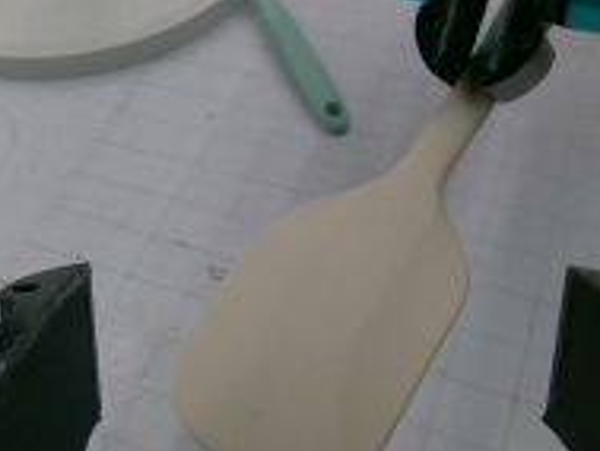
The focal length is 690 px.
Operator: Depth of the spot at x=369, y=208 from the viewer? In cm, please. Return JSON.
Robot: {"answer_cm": 14}
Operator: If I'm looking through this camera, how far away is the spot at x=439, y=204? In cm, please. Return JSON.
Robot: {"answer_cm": 14}
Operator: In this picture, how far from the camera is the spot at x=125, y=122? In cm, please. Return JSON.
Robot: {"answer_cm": 31}
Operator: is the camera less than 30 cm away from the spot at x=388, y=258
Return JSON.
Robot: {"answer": true}
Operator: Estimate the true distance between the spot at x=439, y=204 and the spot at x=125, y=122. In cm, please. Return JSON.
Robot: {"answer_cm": 20}
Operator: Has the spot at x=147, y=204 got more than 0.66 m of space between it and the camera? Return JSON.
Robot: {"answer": false}
